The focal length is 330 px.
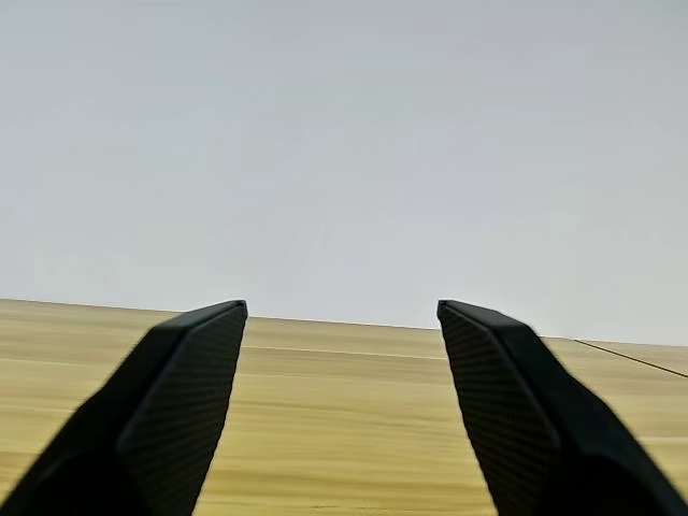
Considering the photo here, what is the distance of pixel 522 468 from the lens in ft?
0.20

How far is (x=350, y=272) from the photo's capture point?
2.230 ft

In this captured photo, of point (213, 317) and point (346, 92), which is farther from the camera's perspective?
point (346, 92)

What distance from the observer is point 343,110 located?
628mm

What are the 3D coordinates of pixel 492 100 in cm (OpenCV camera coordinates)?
(28.8, -34.3, 63.1)

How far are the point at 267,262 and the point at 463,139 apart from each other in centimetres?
46.3

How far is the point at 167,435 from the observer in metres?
0.06

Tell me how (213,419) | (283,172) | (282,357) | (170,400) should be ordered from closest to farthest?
(170,400), (213,419), (282,357), (283,172)

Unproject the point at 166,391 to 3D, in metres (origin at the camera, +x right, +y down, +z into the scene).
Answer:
(-0.034, 0.022, 0.062)

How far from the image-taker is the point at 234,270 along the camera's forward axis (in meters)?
0.68

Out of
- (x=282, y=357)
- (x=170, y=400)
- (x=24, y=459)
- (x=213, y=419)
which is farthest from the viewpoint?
(x=282, y=357)

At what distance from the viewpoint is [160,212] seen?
2.157ft

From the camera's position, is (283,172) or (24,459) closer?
(24,459)

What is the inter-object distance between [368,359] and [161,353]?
459 millimetres

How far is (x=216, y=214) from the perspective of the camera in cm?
65.9

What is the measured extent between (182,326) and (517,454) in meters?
0.07

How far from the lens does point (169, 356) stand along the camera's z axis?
0.212 ft

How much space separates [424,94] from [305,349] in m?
0.53

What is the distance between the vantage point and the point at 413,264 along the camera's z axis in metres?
0.68

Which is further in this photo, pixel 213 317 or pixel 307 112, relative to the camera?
pixel 307 112

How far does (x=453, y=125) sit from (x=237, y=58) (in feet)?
1.41

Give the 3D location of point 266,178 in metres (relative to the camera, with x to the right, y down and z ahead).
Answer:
(-0.154, -0.197, 0.647)

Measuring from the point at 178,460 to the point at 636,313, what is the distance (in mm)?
912
